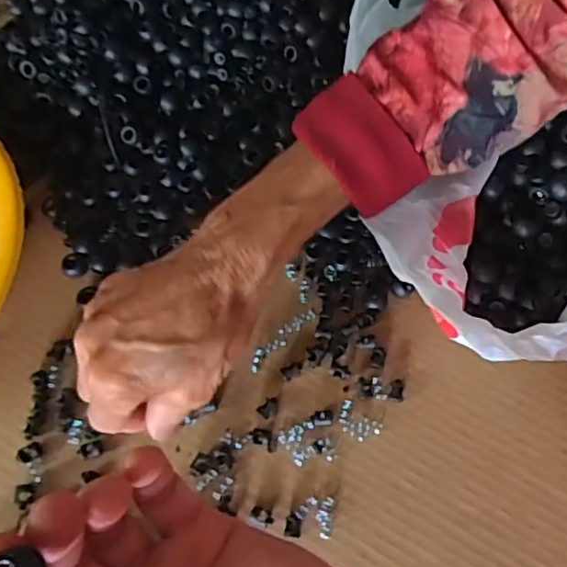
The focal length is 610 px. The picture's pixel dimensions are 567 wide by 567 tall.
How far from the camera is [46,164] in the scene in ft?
1.402

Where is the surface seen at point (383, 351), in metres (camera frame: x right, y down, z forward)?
(0.060, 0.039, 0.363)

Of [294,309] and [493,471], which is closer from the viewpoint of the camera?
[493,471]

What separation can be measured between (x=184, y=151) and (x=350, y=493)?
237 millimetres

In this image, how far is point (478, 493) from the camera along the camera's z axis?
0.333 metres

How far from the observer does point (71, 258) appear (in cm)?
40.6

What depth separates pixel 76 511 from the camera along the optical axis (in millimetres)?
193

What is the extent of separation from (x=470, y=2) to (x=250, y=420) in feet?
0.825

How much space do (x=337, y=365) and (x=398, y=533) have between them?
0.094m

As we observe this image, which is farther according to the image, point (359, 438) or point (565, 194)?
point (359, 438)

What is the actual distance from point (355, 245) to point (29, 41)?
10.99 inches

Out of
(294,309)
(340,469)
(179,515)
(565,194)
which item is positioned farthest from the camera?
(294,309)

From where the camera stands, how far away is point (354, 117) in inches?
10.76

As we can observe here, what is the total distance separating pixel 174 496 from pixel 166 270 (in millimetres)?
105

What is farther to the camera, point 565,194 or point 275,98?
point 275,98

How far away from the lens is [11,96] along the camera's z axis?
0.439m

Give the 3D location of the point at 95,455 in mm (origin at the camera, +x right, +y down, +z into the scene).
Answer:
(-101, 93, 363)

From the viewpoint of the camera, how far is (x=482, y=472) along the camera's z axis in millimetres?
337

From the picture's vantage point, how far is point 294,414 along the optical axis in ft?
1.185

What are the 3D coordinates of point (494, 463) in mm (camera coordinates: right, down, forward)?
(118, 99, 338)

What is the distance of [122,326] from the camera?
288 millimetres

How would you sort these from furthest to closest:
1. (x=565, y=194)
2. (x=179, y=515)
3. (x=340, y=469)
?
(x=340, y=469) > (x=565, y=194) > (x=179, y=515)

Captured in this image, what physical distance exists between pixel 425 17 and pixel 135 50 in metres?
0.239
